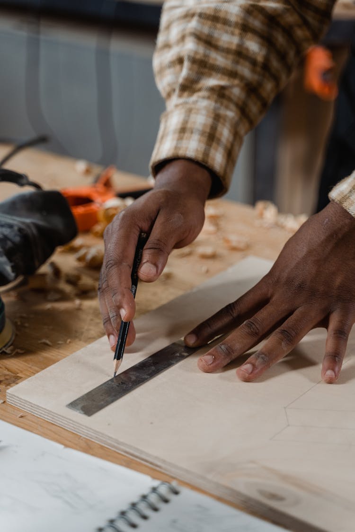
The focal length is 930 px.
Estimate depth: the pencil at column 133, row 291. Report lengths in metres. -> 0.821
